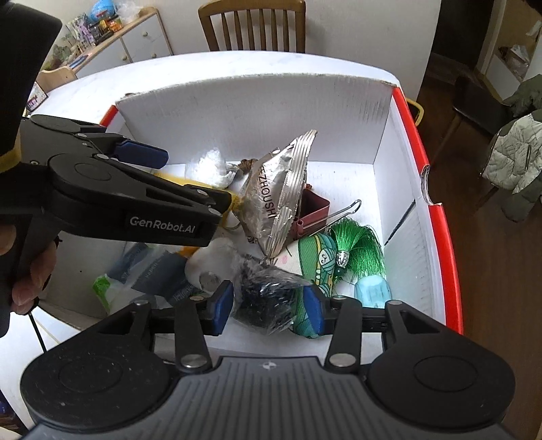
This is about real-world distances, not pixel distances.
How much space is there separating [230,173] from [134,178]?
0.151 m

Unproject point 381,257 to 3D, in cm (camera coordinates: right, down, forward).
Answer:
(10.2, 2.8, 21.1)

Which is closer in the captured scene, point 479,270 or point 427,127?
point 479,270

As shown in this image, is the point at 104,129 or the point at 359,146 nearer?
the point at 104,129

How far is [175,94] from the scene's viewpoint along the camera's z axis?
0.204 metres

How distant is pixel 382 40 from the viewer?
2.594 feet

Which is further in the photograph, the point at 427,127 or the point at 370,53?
the point at 427,127

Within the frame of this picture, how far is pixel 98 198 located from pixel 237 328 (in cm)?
15.9

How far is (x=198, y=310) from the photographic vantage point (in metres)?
0.091

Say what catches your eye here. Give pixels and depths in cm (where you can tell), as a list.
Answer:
- yellow carton (168, 176)
- silver foil pouch (279, 193): 17.4 cm
- dark red clip (313, 211): 19.9 cm
- green tassel (358, 250): 20.1 cm

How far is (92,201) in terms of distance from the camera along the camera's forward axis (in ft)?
0.247

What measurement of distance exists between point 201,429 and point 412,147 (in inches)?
7.19

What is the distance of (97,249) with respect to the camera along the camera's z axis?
202mm

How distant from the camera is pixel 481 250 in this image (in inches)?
36.45

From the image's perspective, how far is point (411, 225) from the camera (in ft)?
0.510

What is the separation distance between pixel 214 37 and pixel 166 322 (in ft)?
3.818

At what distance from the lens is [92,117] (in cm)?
40.0

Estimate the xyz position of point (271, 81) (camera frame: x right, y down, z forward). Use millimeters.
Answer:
(2, -123, 190)
